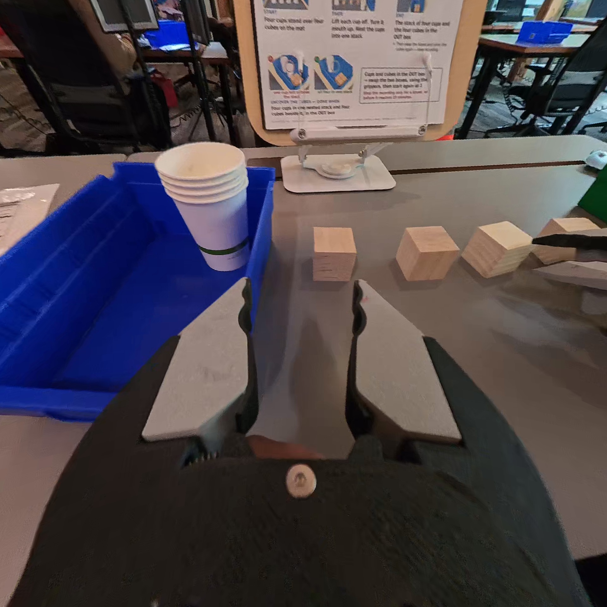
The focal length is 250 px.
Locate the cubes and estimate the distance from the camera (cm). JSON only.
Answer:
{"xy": [334, 253], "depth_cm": 30.9}

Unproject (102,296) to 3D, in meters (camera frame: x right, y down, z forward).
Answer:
(-0.243, -0.009, 0.308)

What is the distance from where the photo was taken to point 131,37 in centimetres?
120.4

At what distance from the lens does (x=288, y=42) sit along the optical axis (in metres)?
0.337

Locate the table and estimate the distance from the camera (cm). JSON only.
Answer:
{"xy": [506, 354], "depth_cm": 27.9}

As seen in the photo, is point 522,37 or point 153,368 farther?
point 522,37

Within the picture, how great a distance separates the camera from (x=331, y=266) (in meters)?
0.326

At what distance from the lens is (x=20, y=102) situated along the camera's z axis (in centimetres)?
316.8

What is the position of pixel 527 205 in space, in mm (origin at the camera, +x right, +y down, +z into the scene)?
(417, -184, 475)

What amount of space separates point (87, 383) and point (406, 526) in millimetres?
315

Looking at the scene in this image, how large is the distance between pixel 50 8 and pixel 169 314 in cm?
189.4

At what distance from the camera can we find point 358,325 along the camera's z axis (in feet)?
0.358

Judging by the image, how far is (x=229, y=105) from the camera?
7.091ft

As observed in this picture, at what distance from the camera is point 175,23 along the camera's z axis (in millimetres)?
1669

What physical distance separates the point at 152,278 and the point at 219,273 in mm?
88

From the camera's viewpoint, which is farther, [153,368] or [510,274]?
[510,274]

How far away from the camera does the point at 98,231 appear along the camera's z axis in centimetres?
30.3

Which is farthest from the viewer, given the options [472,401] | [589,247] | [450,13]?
[450,13]

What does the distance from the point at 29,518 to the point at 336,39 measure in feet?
1.938
